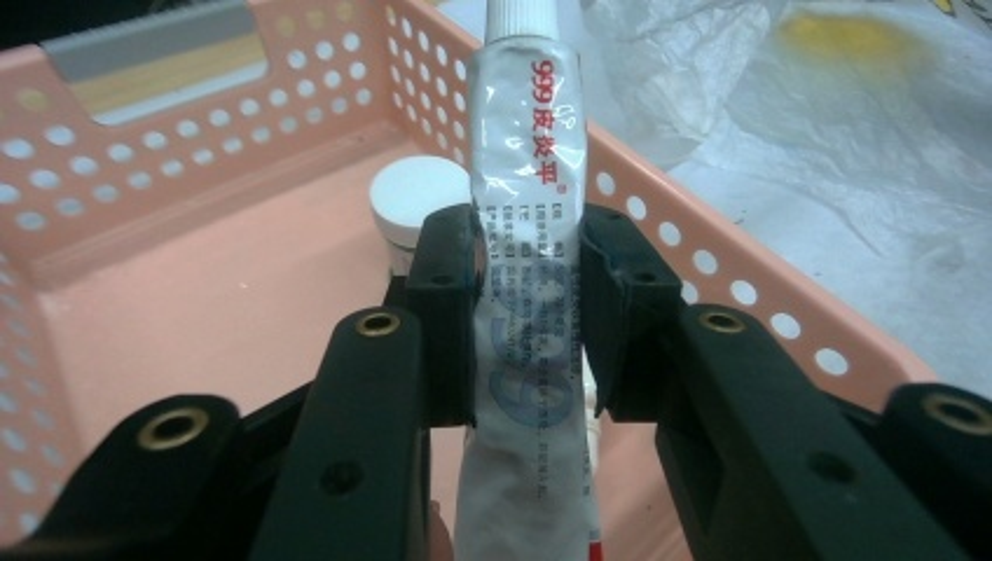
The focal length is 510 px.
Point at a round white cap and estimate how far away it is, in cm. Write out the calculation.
Location: (422, 183)
Opposite edges: (376, 226), (452, 163)
Size in the image = √((452 − 376)² + (226 − 163)²) = 99 px
Actual size ≈ 4.0 cm
Depth = focal length × actual size ÷ size in the image = 510 × 4.0 ÷ 99 = 20.6 cm
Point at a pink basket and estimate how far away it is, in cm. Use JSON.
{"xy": [195, 251], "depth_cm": 24.3}
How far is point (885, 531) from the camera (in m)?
0.04
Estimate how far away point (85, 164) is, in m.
0.22
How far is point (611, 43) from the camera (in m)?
0.36
